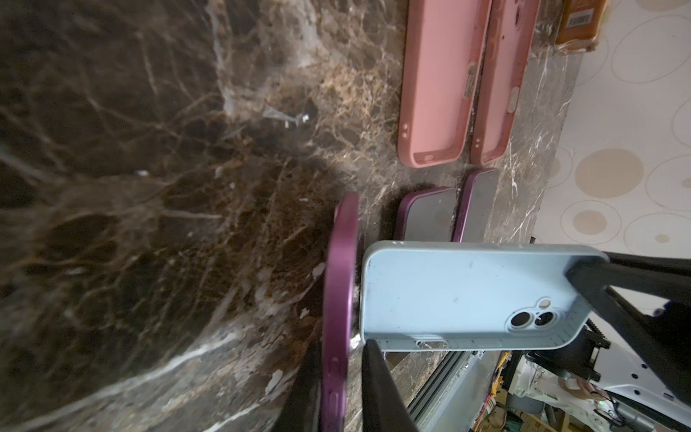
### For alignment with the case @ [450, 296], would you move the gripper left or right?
right

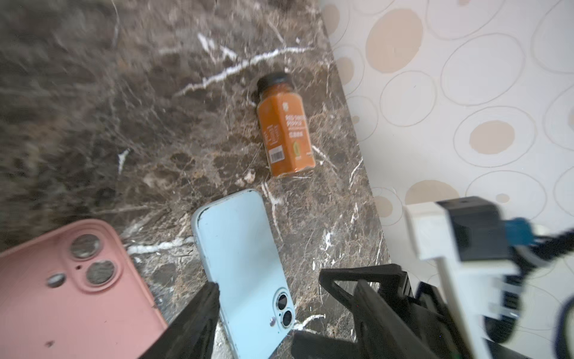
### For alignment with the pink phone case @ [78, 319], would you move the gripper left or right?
left

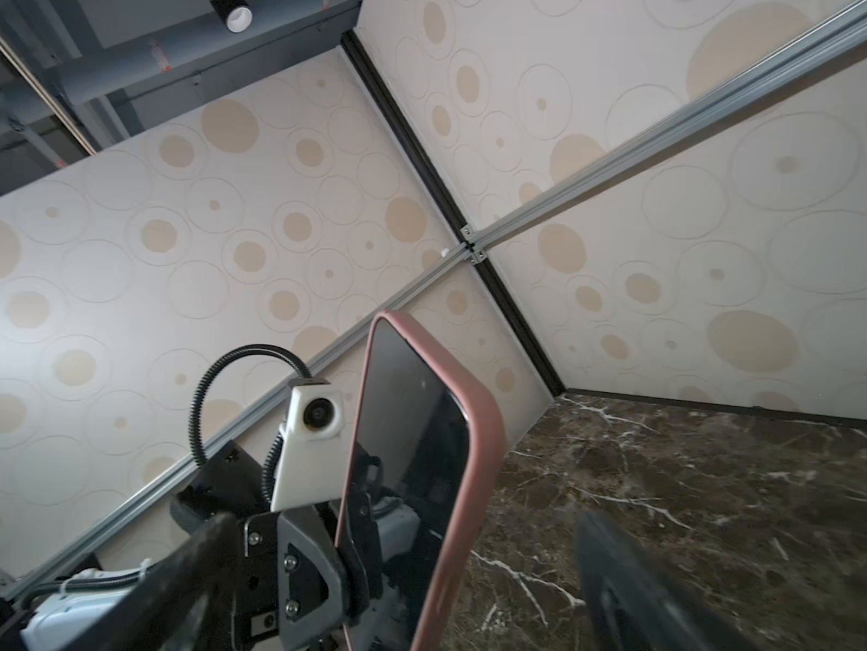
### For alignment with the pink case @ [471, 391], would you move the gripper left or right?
right

